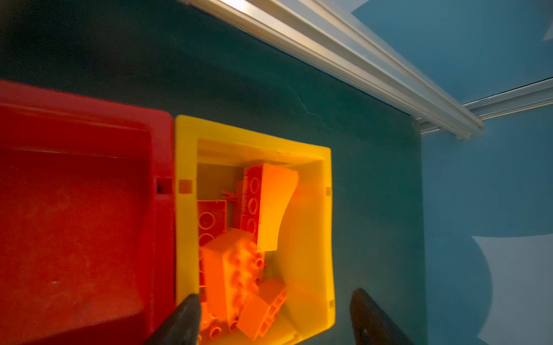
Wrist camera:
(1) The point at (465, 180) nearer to the lens than the point at (229, 282)? (yes/no)
Solution: no
(2) How far from the camera would you say the point at (141, 100) is?
Solution: 6.0 in
(3) From where the camera sits, does the point at (329, 42) lie nearer than the point at (67, 304)? (yes/no)
Solution: no
(4) what's the real distance the point at (465, 180) to the point at (141, 100)
Solution: 24.2 in
